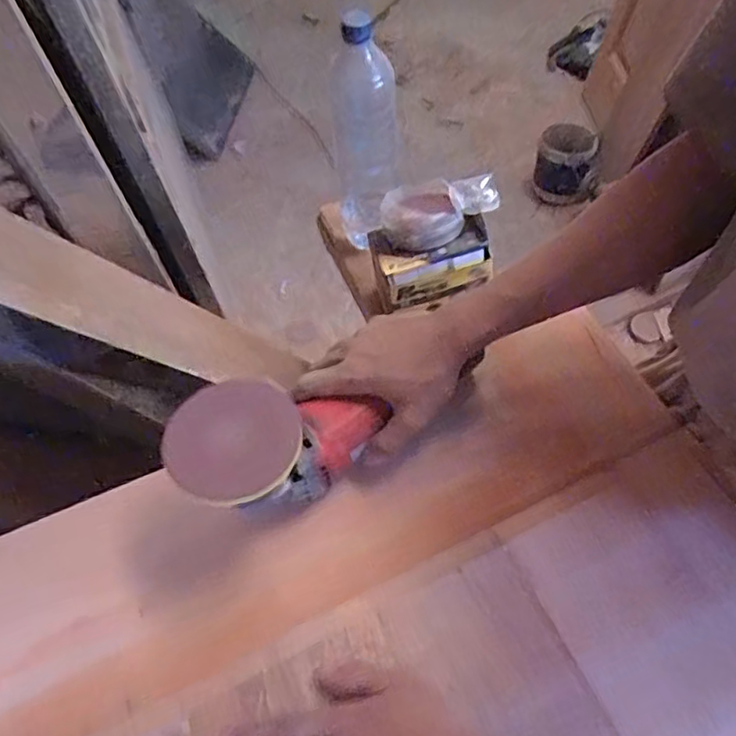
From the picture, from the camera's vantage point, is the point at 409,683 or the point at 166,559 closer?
the point at 409,683

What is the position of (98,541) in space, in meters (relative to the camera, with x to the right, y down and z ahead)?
(-0.218, 0.142, 0.516)

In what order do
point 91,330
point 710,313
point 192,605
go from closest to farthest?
point 710,313
point 192,605
point 91,330

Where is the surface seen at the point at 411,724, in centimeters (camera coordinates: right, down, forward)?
(2.8, 22.6, 37.8)

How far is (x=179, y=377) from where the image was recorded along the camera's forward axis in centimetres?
80.0

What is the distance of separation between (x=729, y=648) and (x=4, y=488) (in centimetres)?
93.7

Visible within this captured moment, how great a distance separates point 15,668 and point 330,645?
0.243 meters

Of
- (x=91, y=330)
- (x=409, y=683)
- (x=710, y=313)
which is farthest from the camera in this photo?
(x=91, y=330)

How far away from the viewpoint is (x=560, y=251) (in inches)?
17.91

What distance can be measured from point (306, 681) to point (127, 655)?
0.141 meters

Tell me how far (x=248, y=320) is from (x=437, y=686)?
1776 millimetres

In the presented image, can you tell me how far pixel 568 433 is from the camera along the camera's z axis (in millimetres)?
513

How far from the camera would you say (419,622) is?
419mm

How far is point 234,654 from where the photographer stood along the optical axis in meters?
0.433

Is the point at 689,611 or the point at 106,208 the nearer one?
the point at 689,611

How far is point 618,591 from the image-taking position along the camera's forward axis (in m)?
0.424

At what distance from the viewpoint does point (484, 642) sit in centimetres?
41.0

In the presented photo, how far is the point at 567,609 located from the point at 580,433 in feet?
0.501

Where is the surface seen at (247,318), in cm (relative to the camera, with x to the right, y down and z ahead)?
(-39.3, -16.2, 207.9)

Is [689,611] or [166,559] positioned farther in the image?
[166,559]

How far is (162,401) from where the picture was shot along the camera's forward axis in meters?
0.812

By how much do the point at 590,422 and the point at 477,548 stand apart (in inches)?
6.13

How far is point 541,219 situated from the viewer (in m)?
2.102
